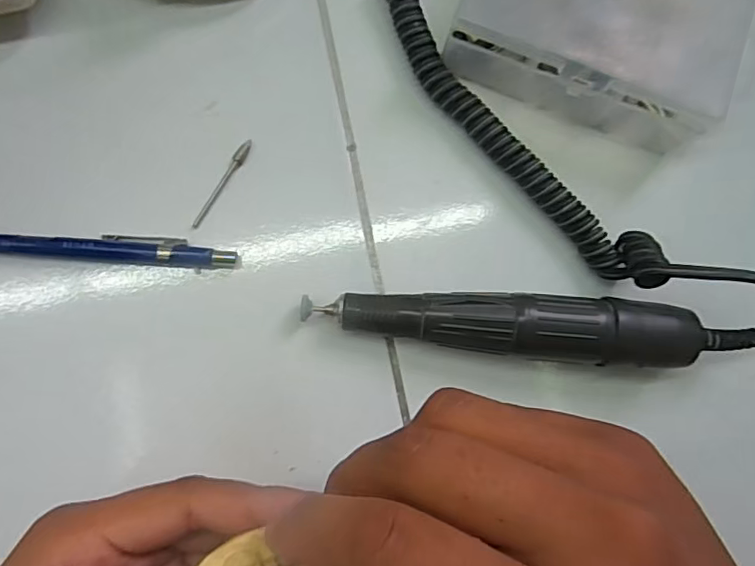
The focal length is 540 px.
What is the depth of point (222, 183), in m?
0.24
